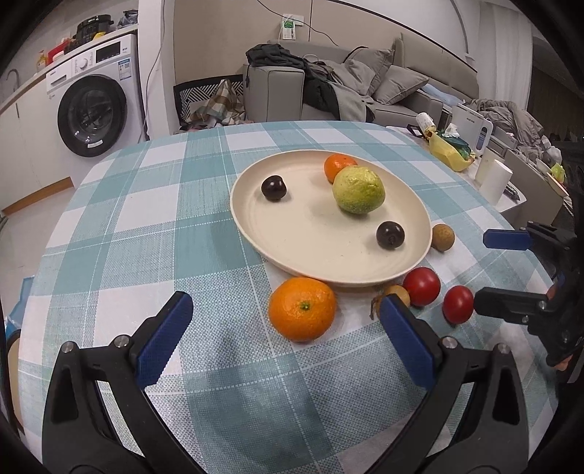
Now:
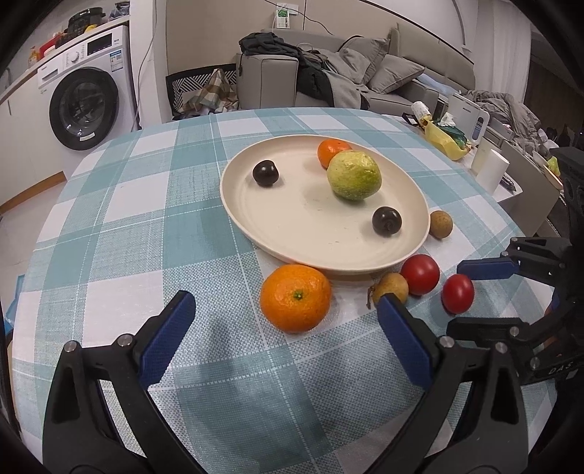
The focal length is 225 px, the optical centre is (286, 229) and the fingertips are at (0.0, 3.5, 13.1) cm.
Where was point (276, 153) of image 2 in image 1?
[283, 168]
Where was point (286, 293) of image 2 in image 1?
[294, 304]
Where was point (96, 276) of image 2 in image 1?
[107, 284]
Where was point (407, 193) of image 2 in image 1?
[410, 206]
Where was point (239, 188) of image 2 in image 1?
[248, 202]
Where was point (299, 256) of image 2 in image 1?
[306, 269]
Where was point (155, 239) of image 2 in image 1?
[166, 250]
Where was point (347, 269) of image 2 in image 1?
[352, 281]
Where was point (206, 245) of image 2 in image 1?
[216, 257]
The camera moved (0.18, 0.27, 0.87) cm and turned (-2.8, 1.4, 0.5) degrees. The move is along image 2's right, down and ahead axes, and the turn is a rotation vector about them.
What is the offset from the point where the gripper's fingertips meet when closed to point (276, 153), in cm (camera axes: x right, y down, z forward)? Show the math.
Same point in image 1: (283, 168)
Lens distortion: small
With the camera's turn undone = (283, 168) rotated by (2.8, -1.4, -0.5) degrees = (277, 156)
Disparity in y = 156 - 153 = 3 px, too small to triangulate
Depth by eye ≈ 28.4 cm
Right of the camera ≈ -1.3 cm
Down from the camera ≈ -10.0 cm
Offset = (right, down, depth) - fingertips = (-1.3, -10.0, 28.4) - (0.0, 3.5, 13.1) = (-1.3, -13.5, 15.3) cm
Would closing now pinch that exact spot? no
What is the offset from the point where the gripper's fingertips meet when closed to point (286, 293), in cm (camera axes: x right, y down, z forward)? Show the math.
Same point in image 1: (294, 304)
Lens distortion: small
With the camera's turn undone = (294, 304) rotated by (2.8, -1.4, -0.5) degrees = (289, 292)
Disparity in x = 289 - 286 = 3 px, too small to triangulate
Depth by eye ≈ 12.8 cm
Right of the camera ≈ 0.0 cm
Down from the camera ≈ 3.8 cm
Offset = (right, down, depth) - fingertips = (0.0, 3.8, 12.8) - (0.0, 3.5, 13.1) = (0.0, 0.3, -0.3) cm
Would closing now pinch that exact spot? yes
